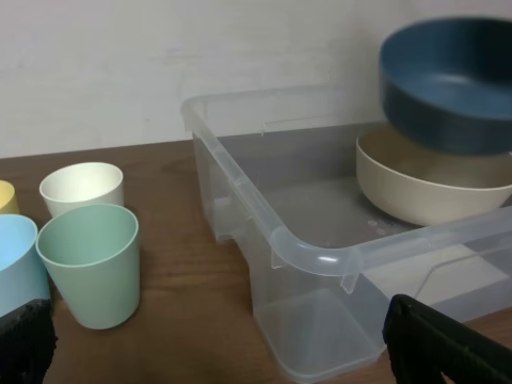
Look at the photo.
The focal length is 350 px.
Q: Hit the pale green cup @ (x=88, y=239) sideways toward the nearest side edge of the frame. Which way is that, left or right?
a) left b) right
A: a
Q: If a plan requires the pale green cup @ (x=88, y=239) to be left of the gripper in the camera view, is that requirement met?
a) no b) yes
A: b
